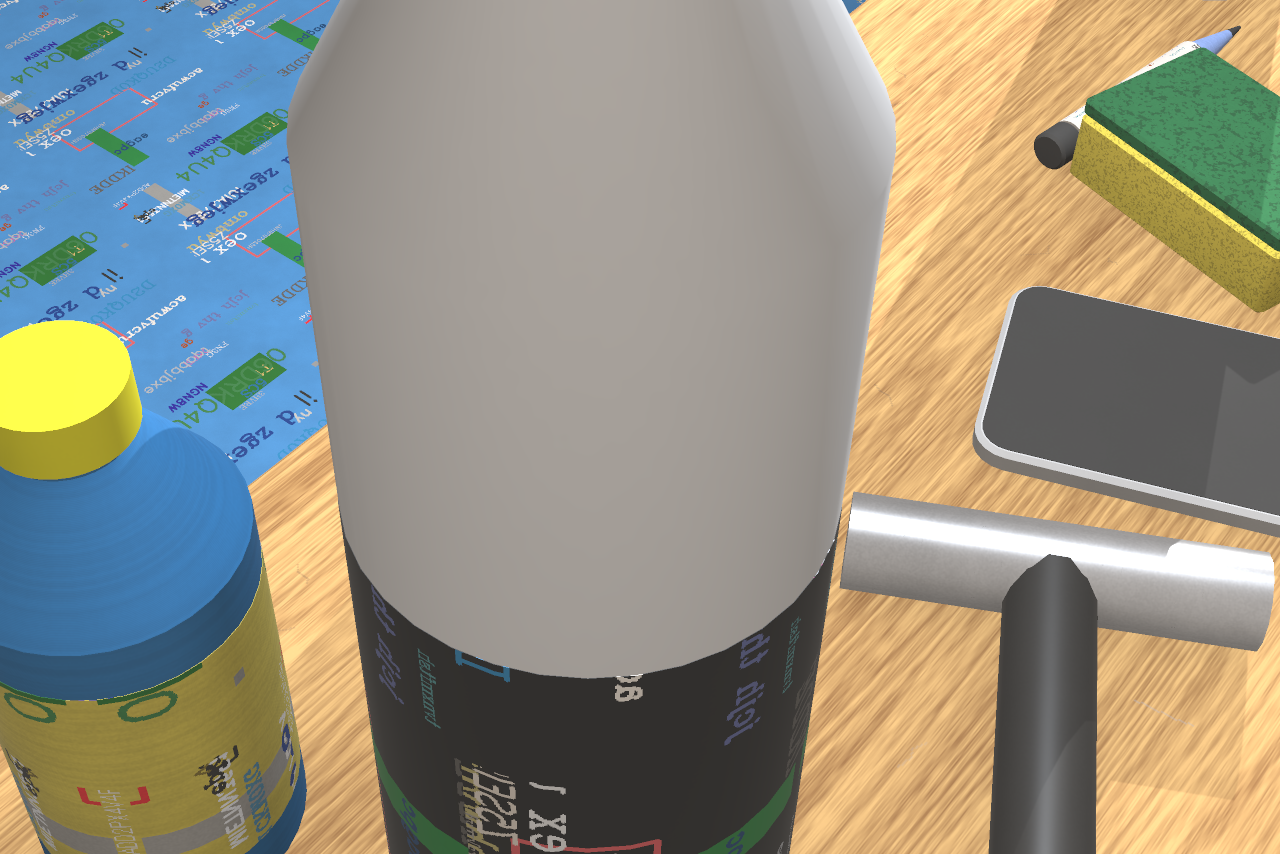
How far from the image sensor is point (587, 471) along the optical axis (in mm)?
258

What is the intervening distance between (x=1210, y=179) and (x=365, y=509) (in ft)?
1.240

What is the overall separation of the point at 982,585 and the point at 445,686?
0.216m

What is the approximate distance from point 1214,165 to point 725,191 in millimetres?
394

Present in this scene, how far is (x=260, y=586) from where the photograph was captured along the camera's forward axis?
0.391m

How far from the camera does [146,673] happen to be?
368 millimetres

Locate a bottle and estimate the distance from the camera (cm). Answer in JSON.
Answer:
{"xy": [133, 619], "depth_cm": 36.0}

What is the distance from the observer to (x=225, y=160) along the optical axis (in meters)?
1.782

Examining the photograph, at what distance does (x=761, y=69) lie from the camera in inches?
9.27

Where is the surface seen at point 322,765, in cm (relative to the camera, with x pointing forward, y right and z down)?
(46.3, -8.0, 8.5)

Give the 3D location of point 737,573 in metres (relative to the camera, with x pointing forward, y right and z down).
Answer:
(0.285, 0.015, 0.023)

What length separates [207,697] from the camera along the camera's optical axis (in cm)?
38.4

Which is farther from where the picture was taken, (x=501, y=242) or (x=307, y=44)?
(x=307, y=44)

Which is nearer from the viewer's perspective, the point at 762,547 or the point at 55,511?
the point at 762,547

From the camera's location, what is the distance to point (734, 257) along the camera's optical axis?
0.239 m

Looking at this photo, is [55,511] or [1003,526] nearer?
[55,511]

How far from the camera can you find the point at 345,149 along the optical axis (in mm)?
246

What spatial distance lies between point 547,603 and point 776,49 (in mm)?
92
